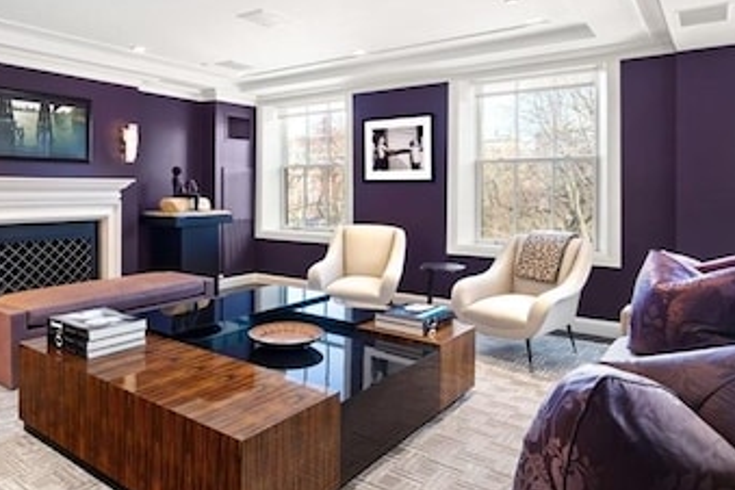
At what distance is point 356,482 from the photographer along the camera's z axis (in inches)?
99.0

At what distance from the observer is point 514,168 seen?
237 inches

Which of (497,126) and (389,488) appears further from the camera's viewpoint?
(497,126)

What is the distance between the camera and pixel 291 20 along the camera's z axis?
15.7ft

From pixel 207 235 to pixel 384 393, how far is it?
4511 mm

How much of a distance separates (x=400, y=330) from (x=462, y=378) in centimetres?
46

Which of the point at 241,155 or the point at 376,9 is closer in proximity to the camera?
the point at 376,9

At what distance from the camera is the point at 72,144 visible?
222 inches

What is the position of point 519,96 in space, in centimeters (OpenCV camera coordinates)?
(134, -133, 601)

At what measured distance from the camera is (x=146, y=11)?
448cm

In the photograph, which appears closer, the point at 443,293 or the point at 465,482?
the point at 465,482

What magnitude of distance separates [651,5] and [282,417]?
379 cm

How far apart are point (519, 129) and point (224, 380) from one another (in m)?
4.40

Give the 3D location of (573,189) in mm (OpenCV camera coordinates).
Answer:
(1757, -456, 5723)

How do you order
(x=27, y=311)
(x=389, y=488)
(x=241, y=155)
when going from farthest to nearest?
(x=241, y=155) → (x=27, y=311) → (x=389, y=488)

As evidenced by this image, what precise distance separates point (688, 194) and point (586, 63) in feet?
4.47

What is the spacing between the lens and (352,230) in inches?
225

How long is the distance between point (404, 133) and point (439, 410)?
3805mm

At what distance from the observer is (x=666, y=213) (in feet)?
17.2

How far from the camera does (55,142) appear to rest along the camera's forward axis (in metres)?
5.48

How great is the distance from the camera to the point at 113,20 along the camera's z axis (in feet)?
15.4

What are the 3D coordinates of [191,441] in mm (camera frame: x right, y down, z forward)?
(-587, 653, 1968)

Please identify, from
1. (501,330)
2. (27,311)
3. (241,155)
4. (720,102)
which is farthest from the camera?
(241,155)
